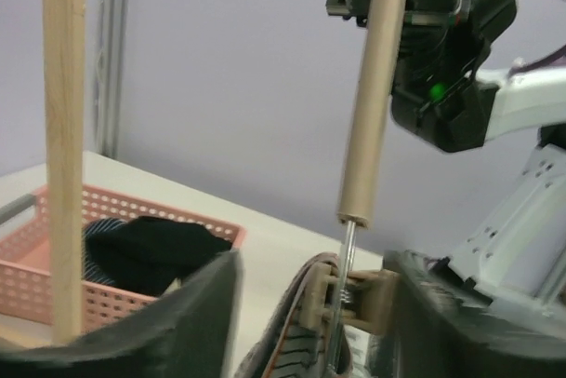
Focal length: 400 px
- What is the fingertip distance to the pink basket located at (0, 263)?
- 43.2 cm.
